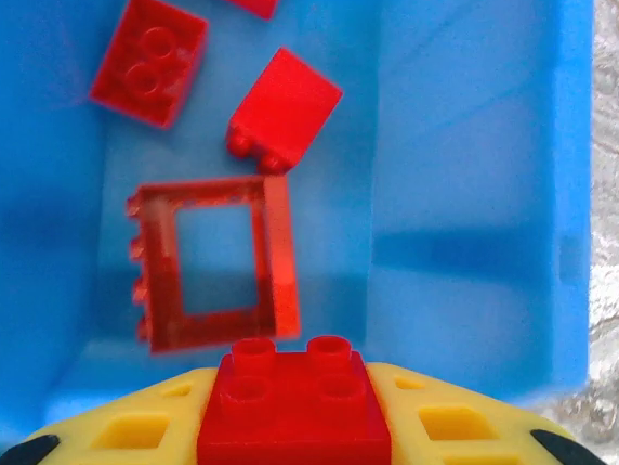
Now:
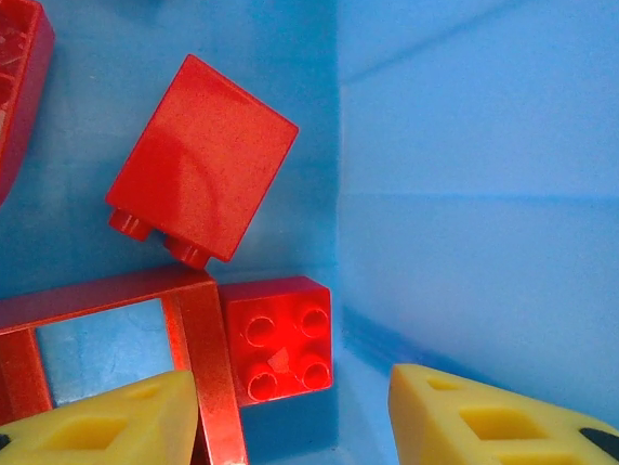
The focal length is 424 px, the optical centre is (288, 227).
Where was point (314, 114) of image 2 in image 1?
[362, 100]
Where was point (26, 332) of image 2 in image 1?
[171, 210]
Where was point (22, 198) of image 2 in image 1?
[177, 136]
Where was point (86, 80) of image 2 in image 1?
[220, 72]
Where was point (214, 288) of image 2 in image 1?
[285, 181]
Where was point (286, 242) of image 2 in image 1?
[337, 184]
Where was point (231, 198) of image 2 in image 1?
[299, 128]
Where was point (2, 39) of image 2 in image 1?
[184, 41]
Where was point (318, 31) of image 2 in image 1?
[367, 48]
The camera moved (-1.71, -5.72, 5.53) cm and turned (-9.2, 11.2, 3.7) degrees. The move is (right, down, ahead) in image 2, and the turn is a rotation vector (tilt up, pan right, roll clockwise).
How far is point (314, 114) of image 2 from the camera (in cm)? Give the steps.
In image 1: (362, 100)
Lens distortion: small
Corrected for the turn = (362, 100) rotated by (9.2, -11.2, -3.7) degrees = (269, 21)
Shift in y = 21 - 114 = -93 px
Pixels from centre = 21 - 227 = -206 px
Depth = (focal length * move down - pixels from centre * move ahead) / shift = (424 * (-5.72) - (-206) * 5.53) / (-93) = (-2425.28 - (-1139.18)) / (-93) = -1286.1 / (-93) = 13.8 cm
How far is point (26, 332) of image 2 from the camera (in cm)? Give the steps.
In image 1: (171, 210)
Lens distortion: small
Corrected for the turn = (171, 210) rotated by (9.2, -11.2, -3.7) degrees = (69, 148)
Shift in y = 148 - 332 = -184 px
Pixels from centre = 148 - 227 = -79 px
Depth = (focal length * move down - pixels from centre * move ahead) / shift = (424 * (-5.72) - (-79) * 5.53) / (-184) = (-2425.28 - (-436.87)) / (-184) = -1988.41 / (-184) = 10.8 cm
